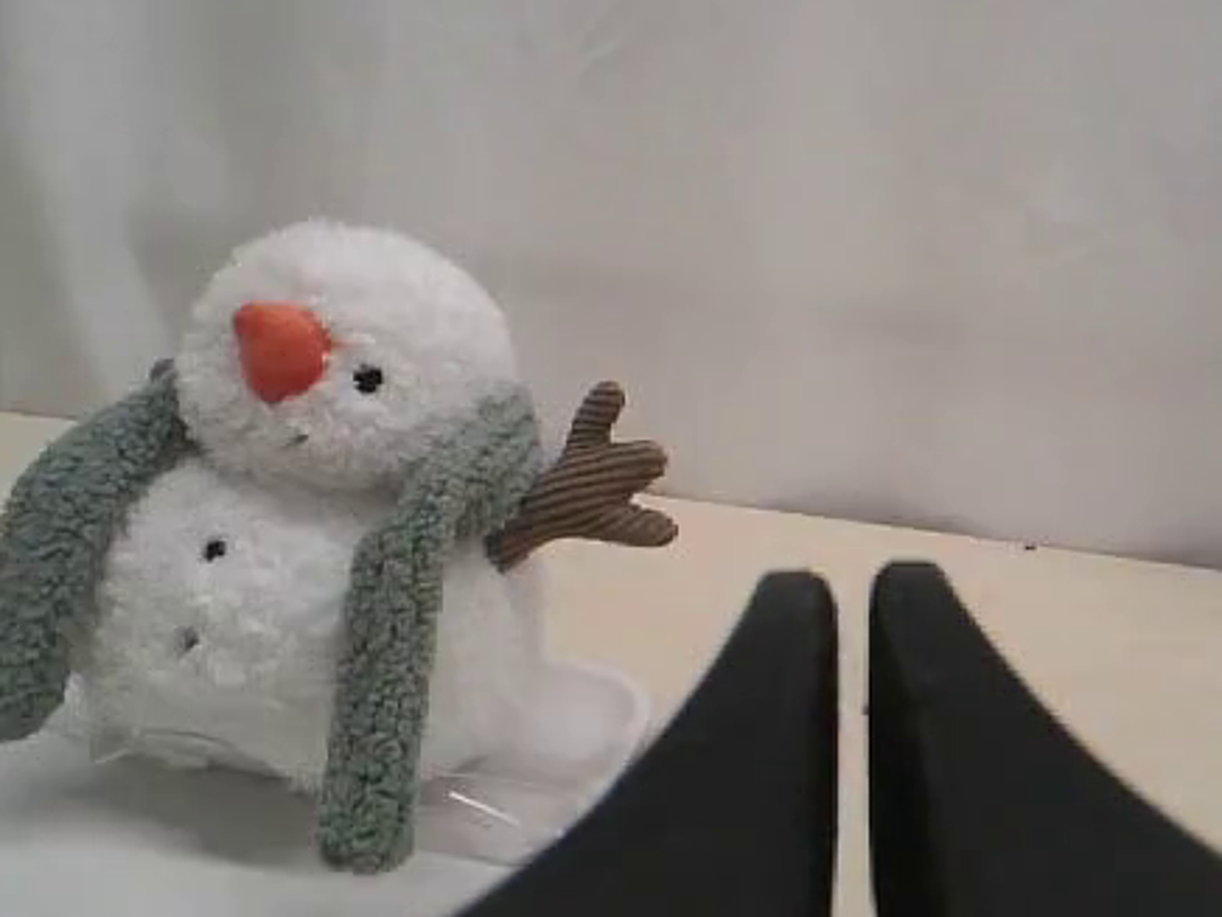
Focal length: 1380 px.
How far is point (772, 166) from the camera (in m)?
0.70
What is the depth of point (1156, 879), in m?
0.07
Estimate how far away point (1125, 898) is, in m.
0.07
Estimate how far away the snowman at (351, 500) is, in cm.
43.6
